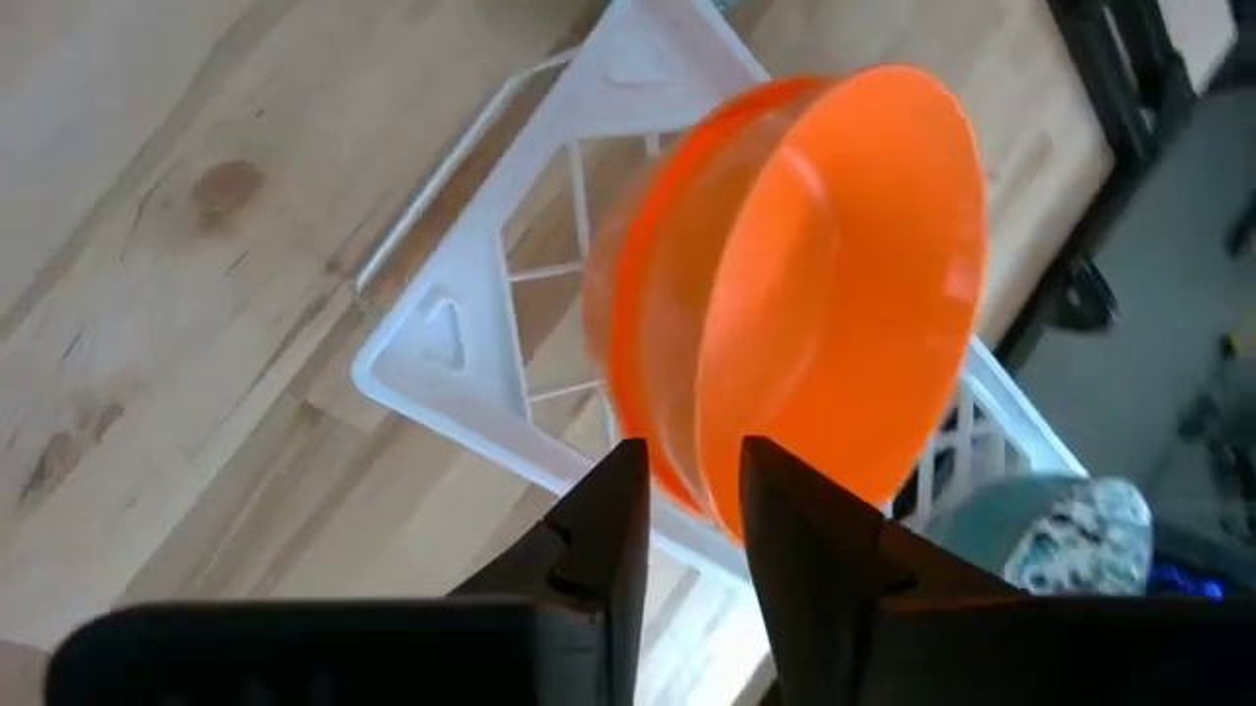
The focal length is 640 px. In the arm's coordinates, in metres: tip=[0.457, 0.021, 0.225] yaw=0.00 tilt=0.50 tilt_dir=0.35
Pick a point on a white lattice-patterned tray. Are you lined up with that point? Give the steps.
White lattice-patterned tray: pixel (491, 336)
Where the gripper would land: (606, 408)
Gap right in the picture ≈ -0.014 m
Gap up in the picture ≈ 0.011 m
Picture right, in the arm's axes = (cos(yaw), sin(yaw)) = (cos(0.00), sin(0.00)) = (1.000, 0.000)
Picture up, in the arm's axes = (-sin(yaw), cos(yaw)) = (0.000, 1.000)
Move = gap right × picture right + gap up × picture up = -0.014 × (1.000, 0.000) + 0.011 × (0.000, 1.000) = (-0.014, 0.011) m
New position = tip + move = (0.457, 0.021) + (-0.014, 0.011) = (0.443, 0.032) m
Length of the move = √((-0.014)² + 0.011²) = 0.018 m
Lined up (within 0.02 m)? 0.018 < 0.02, so yes
